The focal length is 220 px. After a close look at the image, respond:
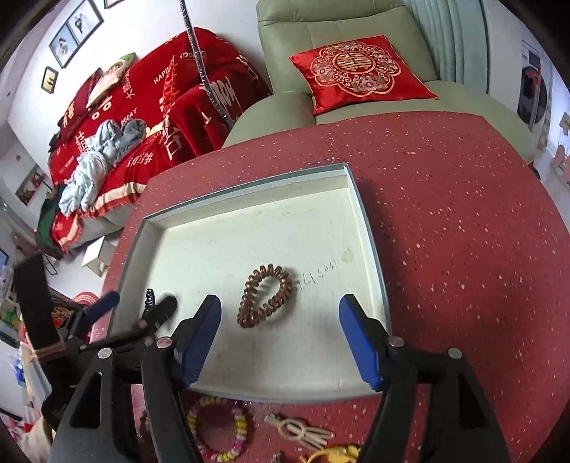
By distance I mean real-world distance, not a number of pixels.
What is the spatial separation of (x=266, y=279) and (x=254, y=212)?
0.301 ft

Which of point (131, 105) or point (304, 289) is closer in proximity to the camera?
point (304, 289)

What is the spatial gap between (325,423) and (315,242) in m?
0.164

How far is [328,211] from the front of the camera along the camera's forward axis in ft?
0.745

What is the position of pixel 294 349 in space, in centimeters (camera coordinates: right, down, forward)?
(1.3, 8.6, 16.2)

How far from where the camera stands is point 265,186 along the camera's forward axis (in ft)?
0.793

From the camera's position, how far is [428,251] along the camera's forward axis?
170 mm

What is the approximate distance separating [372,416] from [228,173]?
0.358 meters

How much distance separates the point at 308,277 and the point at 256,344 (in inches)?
2.95

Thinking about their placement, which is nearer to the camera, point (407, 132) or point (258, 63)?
point (407, 132)

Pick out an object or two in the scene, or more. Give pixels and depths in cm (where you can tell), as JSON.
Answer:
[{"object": "cream knotted hair tie", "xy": [303, 431]}, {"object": "brown spiral hair tie", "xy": [266, 295]}, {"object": "white shallow tray", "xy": [320, 237], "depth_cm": 21.1}, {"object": "pink-and-yellow bead bracelet", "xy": [221, 427]}, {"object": "red-covered sofa", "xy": [143, 107], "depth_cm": 102.8}, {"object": "red cushion", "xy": [360, 71], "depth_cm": 49.3}]

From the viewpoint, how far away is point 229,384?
0.159 m

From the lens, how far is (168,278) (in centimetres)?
24.7

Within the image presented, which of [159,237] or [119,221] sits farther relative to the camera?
[119,221]

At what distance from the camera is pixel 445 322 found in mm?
133

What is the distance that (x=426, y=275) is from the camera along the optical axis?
0.524 feet

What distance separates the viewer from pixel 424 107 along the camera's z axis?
0.426 meters

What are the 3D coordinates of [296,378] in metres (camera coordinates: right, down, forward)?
(0.014, 0.106, 0.149)
